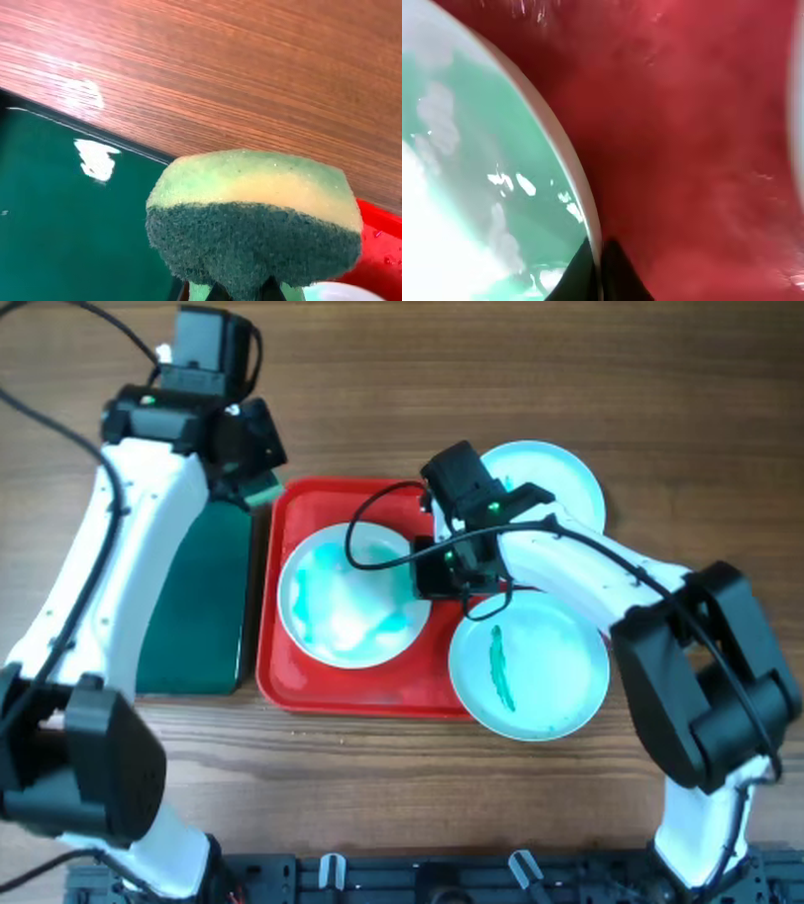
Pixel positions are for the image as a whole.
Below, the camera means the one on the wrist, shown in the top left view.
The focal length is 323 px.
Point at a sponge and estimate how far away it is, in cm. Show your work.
Position in the image: (251, 223)
Opposite edges: (165, 262), (359, 234)
Span in the image = √((359 - 165)² + (262 - 234)²) = 196 px
True span ≈ 5.3 cm
Distance = focal length · true span / span in the image = 323 · 5.3 / 196 = 8.7 cm
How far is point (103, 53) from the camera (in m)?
0.26
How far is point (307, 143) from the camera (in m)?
0.28
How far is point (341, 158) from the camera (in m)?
0.28
